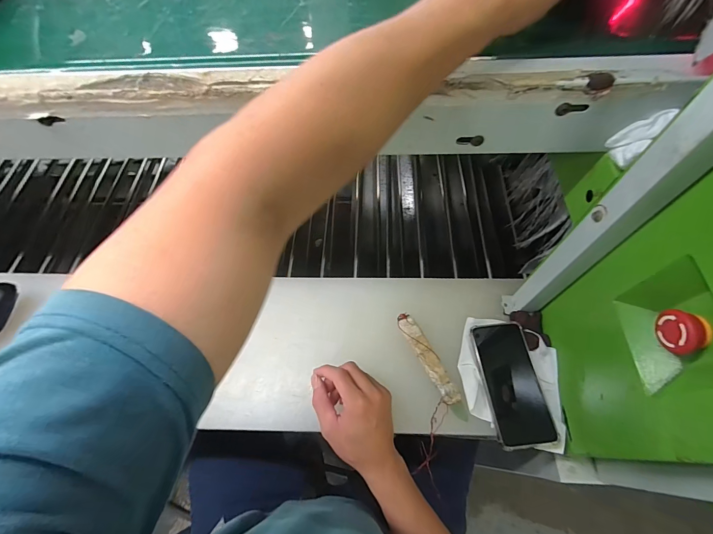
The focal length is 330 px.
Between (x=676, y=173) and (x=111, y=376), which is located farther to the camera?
(x=676, y=173)

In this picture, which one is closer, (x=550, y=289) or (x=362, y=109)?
(x=362, y=109)

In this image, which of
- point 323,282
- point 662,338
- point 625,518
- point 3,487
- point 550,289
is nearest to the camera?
point 3,487

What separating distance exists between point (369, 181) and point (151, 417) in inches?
40.82

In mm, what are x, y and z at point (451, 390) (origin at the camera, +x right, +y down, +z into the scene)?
(133, 175, 463)

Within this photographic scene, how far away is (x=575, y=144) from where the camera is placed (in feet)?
1.119

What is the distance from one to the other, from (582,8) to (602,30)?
6.8 centimetres

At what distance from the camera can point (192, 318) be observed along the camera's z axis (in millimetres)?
150

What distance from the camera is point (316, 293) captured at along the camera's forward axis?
542 mm

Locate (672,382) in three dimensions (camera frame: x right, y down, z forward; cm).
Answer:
(28.4, 10.3, 29.5)

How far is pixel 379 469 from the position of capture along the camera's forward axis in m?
0.396

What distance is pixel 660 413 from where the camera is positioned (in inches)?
11.64

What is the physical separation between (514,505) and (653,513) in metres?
0.413

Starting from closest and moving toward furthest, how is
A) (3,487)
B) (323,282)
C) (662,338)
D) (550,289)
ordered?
(3,487) → (662,338) → (550,289) → (323,282)

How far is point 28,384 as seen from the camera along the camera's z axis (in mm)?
121

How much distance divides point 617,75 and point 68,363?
1.418ft

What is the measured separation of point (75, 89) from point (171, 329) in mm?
330

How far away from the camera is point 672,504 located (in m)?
1.040

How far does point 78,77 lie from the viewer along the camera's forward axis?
0.330 metres

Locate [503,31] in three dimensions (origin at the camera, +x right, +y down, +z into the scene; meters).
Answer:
(0.121, -0.194, 0.271)

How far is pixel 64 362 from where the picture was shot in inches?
4.94

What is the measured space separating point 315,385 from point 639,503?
49.23 inches

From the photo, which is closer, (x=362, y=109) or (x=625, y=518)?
(x=362, y=109)
